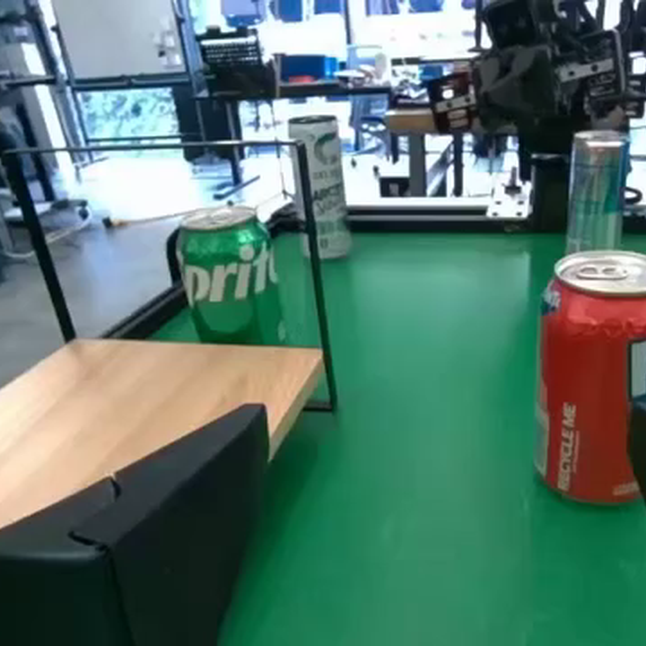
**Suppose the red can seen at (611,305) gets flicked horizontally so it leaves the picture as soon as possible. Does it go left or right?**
Right.

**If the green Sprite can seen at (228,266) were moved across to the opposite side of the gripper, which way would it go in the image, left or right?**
Right.

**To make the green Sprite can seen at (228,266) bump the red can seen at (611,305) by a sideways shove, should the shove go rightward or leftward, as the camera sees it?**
Rightward.

